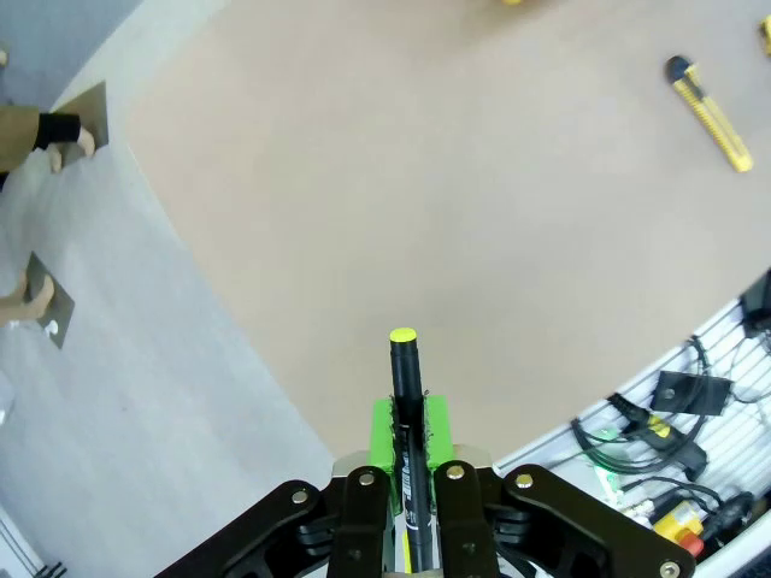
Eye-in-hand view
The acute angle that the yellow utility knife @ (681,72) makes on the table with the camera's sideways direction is 45°.
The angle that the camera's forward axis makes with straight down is 14°.
